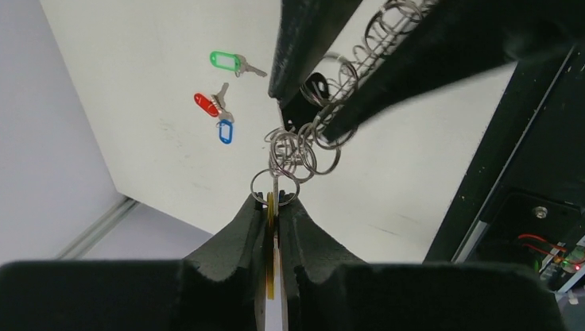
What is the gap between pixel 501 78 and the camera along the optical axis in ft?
1.093

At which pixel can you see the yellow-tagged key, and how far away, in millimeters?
[271, 228], 107 millimeters

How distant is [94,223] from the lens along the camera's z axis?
30.63 inches

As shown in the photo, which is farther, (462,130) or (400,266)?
(462,130)

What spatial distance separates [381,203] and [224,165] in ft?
0.878

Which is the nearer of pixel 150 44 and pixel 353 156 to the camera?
pixel 353 156

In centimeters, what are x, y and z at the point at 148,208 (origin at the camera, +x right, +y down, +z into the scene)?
(-35.9, 10.6, 84.6)

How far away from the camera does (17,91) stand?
56.1 centimetres

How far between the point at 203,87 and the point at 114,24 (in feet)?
0.562

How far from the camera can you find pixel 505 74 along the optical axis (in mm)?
329

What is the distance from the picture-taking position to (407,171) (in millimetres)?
442

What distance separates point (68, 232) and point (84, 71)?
1.147 ft

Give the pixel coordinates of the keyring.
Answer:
(383, 28)

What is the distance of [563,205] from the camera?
376mm

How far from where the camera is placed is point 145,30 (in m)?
0.489

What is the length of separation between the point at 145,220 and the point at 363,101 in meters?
0.829

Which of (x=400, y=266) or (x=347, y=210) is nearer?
(x=400, y=266)

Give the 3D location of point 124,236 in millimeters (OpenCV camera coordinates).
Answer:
(-389, 163, 784)

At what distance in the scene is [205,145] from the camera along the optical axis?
1.918ft
